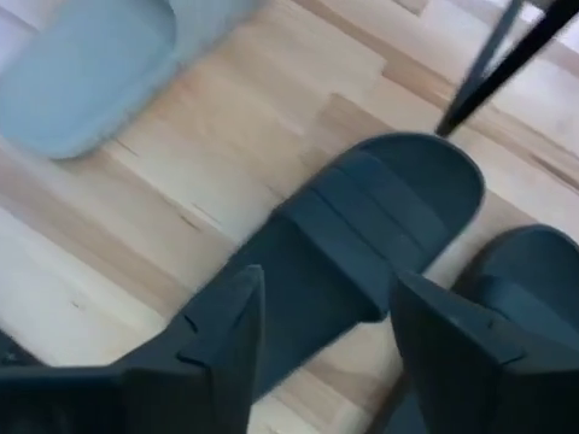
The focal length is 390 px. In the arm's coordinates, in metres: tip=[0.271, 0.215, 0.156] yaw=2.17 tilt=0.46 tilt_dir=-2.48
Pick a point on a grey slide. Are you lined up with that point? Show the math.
Grey slide: at (113, 47)
Spot straight below the gripper: (323, 269)
Gap right in the picture ≈ -0.146 m
Gap up in the picture ≈ 0.154 m
Picture right, in the arm's axes = (cos(yaw), sin(yaw)) = (cos(2.17), sin(2.17)) = (-0.564, 0.826)
Picture up, in the arm's axes = (-sin(yaw), cos(yaw)) = (-0.826, -0.564)
Move = gap right × picture right + gap up × picture up = -0.146 × (-0.564, 0.826) + 0.154 × (-0.826, -0.564) = (-0.045, -0.207) m
New position = tip + move = (0.271, 0.215) + (-0.045, -0.207) = (0.226, 0.008) m
Length of the move = √((-0.045)² + (-0.207)²) = 0.212 m
Lined up (within 0.02 m)? 0.212 ≥ 0.02, so no
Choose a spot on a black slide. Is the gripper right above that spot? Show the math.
Black slide: at (530, 277)
Spot straight below the gripper: (323, 269)
Gap right in the picture ≈ 0.134 m
Gap up in the picture ≈ -0.006 m
Picture right, in the arm's axes = (cos(yaw), sin(yaw)) = (cos(2.17), sin(2.17)) = (-0.564, 0.826)
Picture up, in the arm's axes = (-sin(yaw), cos(yaw)) = (-0.826, -0.564)
Move = gap right × picture right + gap up × picture up = 0.134 × (-0.564, 0.826) + (-0.006) × (-0.826, -0.564) = (-0.071, 0.114) m
New position = tip + move = (0.271, 0.215) + (-0.071, 0.114) = (0.200, 0.329) m
Length of the move = √((-0.071)² + 0.114²) = 0.134 m
Lined up (within 0.02 m)? 0.134 ≥ 0.02, so no
